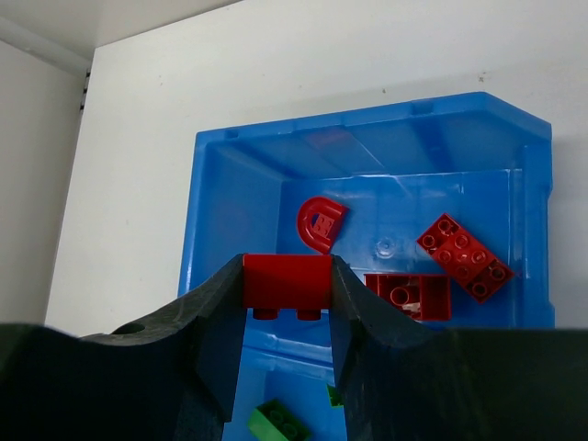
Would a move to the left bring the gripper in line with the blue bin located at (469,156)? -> no
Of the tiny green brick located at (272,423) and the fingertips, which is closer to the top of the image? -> The fingertips are nearer the top of the image than the tiny green brick located at (272,423).
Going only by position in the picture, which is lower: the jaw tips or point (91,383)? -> Point (91,383) is lower in the picture.
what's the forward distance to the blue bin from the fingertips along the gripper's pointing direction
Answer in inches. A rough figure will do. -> It's 5 in.
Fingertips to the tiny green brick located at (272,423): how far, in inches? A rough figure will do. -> The gap is 8 in.
